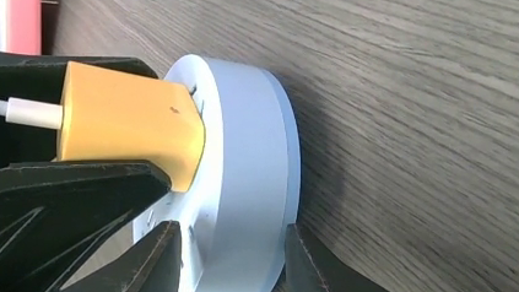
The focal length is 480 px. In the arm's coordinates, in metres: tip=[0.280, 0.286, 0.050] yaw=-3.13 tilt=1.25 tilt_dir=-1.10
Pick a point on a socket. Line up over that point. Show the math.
Socket: pixel (250, 166)
Spot straight below the gripper: (230, 235)
Gap right in the picture ≈ 0.011 m
Gap up in the picture ≈ 0.020 m
Picture right, in the arm's axes = (cos(yaw), sin(yaw)) = (cos(-3.13), sin(-3.13)) = (-1.000, -0.012)
Picture up, in the arm's axes = (-sin(yaw), cos(yaw)) = (0.012, -1.000)
Move = gap right × picture right + gap up × picture up = 0.011 × (-1.000, -0.012) + 0.020 × (0.012, -1.000) = (-0.011, -0.020) m
New position = tip + move = (0.280, 0.286) + (-0.011, -0.020) = (0.269, 0.266) m
Distance to move = √((-0.011)² + (-0.020)²) = 0.023 m
Lined up before moving (within 0.02 m)? 0.023 ≥ 0.02, so no
